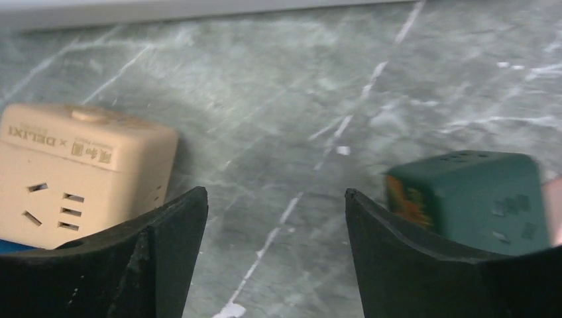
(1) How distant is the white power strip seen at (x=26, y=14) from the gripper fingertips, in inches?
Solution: 6 inches away.
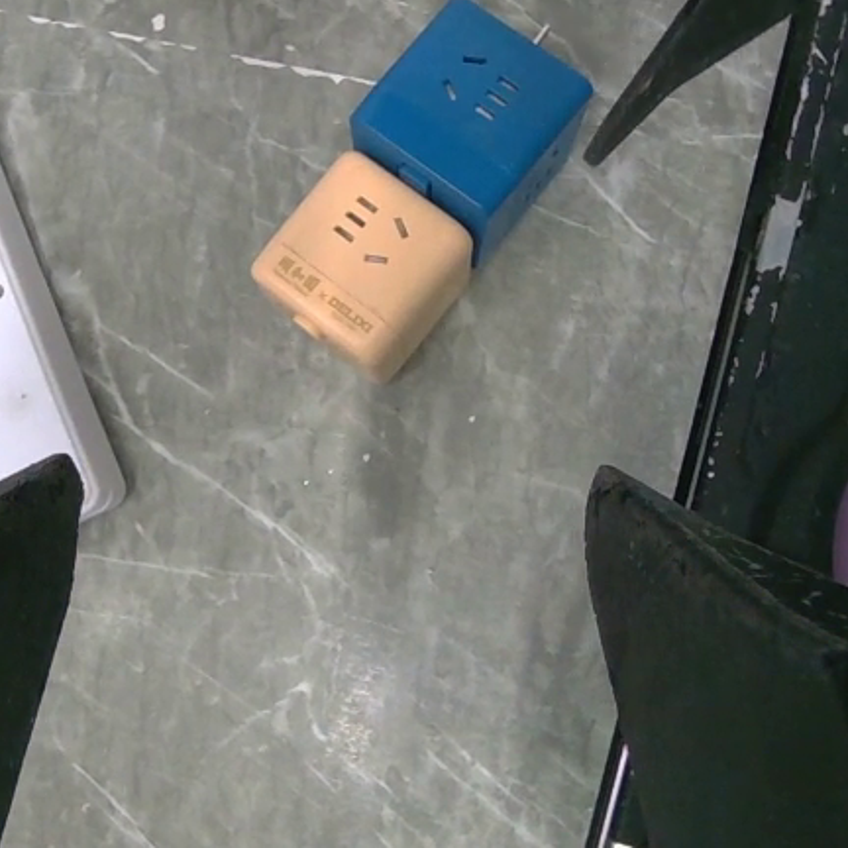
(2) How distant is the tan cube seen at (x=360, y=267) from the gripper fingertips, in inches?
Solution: 6 inches away.
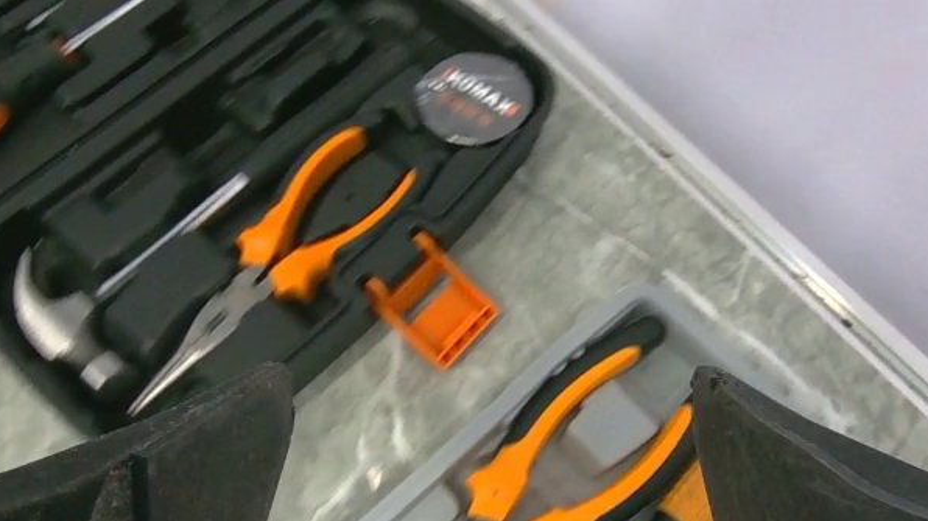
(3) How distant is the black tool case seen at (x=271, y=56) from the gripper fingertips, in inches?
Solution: 10 inches away.
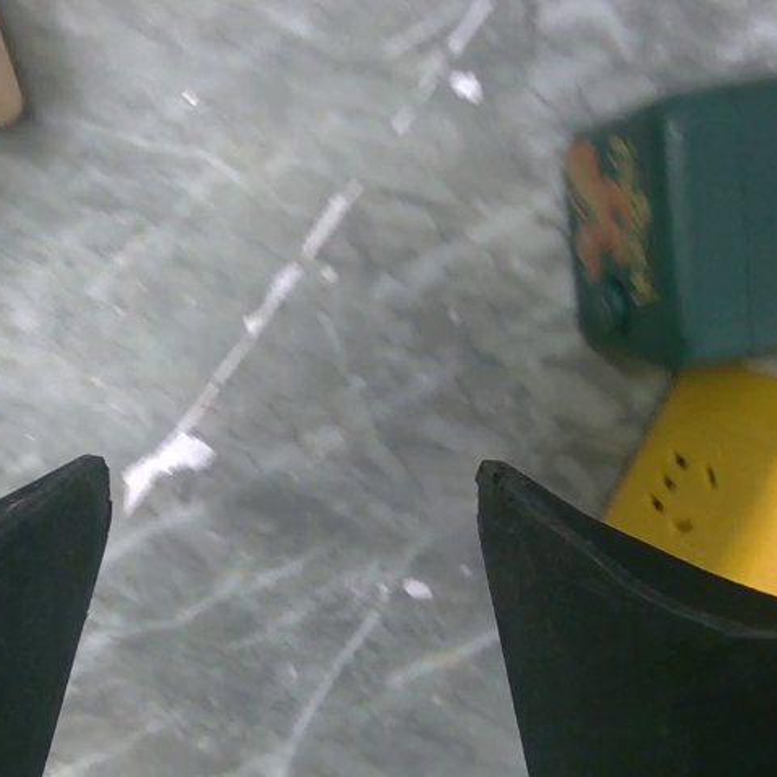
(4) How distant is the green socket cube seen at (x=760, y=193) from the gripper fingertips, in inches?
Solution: 4 inches away.
